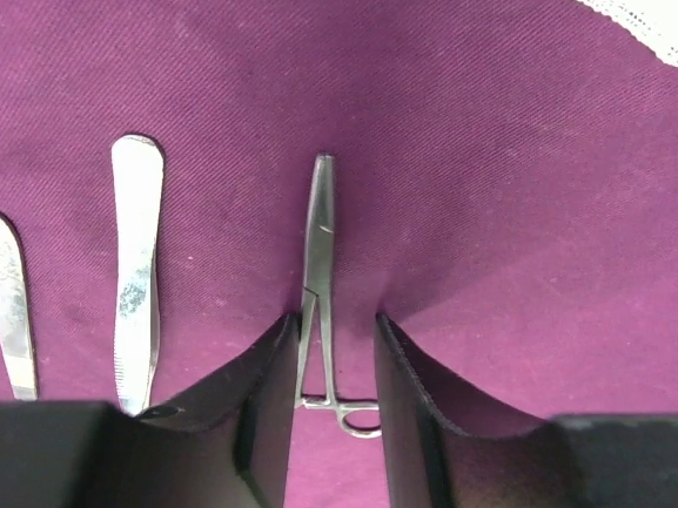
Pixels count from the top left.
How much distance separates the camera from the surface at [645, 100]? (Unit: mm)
95 millimeters
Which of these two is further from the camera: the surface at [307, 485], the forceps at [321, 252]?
the surface at [307, 485]
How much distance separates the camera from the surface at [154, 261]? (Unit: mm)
125 millimeters
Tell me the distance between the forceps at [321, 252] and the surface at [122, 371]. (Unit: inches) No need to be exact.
3 inches
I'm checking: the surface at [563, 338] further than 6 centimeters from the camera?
yes
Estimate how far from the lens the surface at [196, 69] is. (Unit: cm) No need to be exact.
9 centimeters
